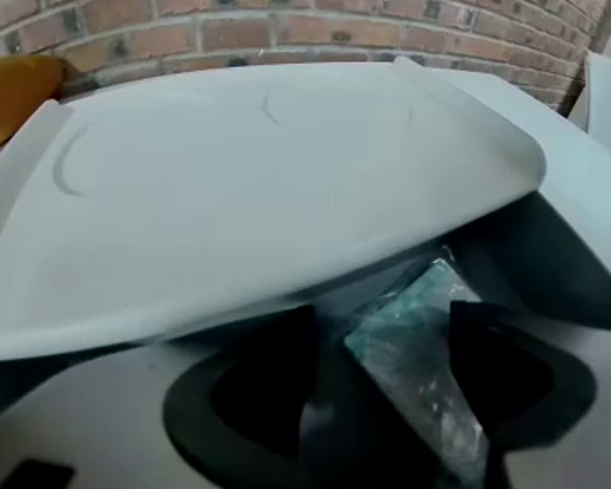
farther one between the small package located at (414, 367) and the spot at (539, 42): The spot at (539, 42)
